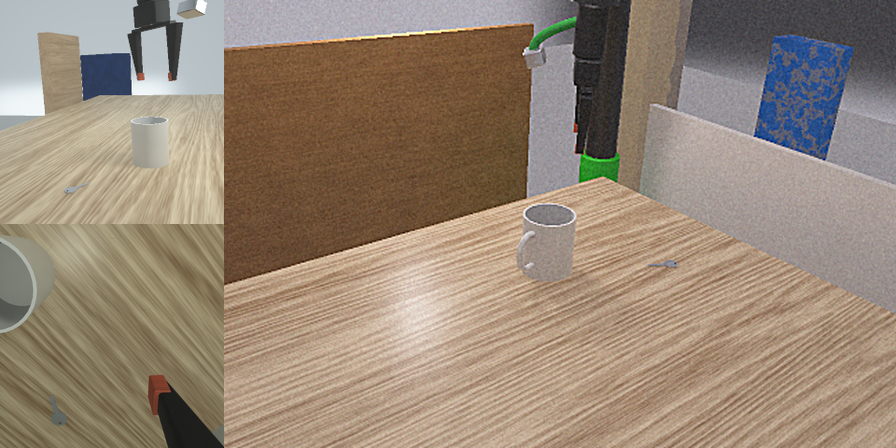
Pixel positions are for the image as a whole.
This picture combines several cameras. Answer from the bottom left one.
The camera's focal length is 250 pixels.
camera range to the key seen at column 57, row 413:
36 cm
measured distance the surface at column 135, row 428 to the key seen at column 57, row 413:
12 cm
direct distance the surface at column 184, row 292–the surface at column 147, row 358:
10 cm
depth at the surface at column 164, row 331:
33 cm
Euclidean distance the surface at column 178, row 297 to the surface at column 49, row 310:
16 cm
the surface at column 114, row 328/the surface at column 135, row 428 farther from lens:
the surface at column 135, row 428
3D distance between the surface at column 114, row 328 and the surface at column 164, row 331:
6 cm
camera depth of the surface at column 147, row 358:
34 cm
